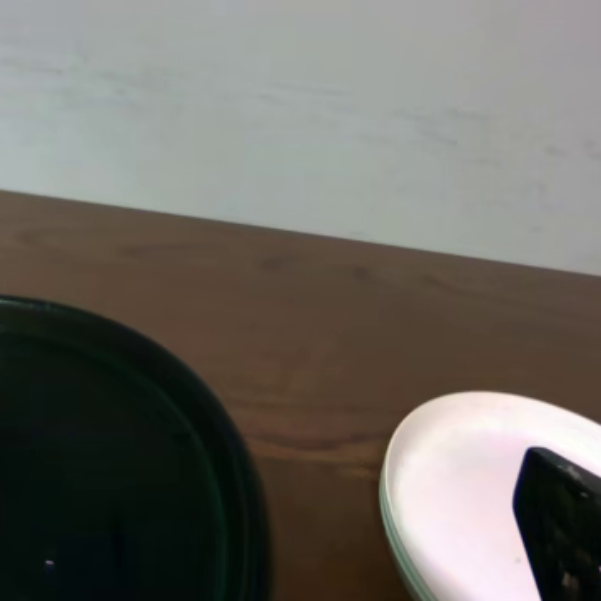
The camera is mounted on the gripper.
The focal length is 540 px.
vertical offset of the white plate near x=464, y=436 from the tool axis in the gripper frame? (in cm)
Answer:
Go 14.3 centimeters down.
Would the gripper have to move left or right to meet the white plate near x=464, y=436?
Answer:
Right, that's it.
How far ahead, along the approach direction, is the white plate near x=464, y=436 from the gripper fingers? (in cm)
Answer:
Roughly 19.5 centimeters ahead of the tips.
